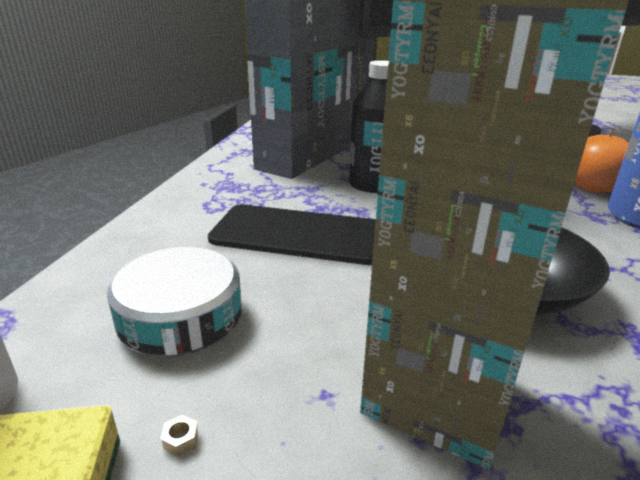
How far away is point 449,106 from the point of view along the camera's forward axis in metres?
0.17

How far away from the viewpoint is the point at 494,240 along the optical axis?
18.2 centimetres

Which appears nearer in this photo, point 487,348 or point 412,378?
point 487,348

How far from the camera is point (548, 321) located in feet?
1.10

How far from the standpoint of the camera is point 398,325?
22.3 centimetres

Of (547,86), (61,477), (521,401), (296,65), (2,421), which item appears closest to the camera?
(547,86)

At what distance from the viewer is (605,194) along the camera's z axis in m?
0.54

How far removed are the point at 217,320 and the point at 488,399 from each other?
16.5 cm

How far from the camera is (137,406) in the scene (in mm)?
265

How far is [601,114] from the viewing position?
851mm

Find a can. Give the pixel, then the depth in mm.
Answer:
(175, 301), 292 mm

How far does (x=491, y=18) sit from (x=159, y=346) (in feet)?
0.81

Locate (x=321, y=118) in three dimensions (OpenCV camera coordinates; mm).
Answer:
(2, -148, 581)

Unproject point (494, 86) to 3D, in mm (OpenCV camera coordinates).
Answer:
(58, -51, 159)

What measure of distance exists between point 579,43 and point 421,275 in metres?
0.10

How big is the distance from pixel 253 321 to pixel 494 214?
20.1 centimetres

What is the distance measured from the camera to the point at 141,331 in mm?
286

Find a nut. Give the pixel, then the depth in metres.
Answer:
(183, 442), 0.236 metres

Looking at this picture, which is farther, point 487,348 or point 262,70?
point 262,70
